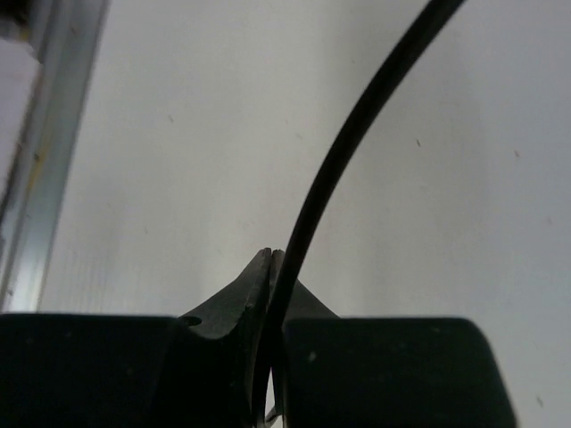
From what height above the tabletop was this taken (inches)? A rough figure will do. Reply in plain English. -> The lens's height over the tabletop is 12 in.
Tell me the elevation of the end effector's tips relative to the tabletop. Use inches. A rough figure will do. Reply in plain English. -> To bring its tips level with the tabletop, the hand must descend 7 in.
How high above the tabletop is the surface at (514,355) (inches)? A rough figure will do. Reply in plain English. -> Measured up from the tabletop, the surface at (514,355) is at 0 in.
